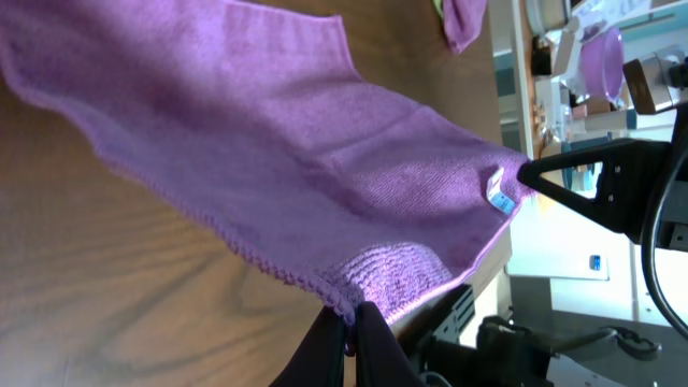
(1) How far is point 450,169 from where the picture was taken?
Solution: 25.9 cm
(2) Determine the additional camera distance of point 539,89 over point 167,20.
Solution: 94.4 cm
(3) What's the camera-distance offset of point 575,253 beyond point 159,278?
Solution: 320.0 cm
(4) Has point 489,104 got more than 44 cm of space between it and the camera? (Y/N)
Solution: Y
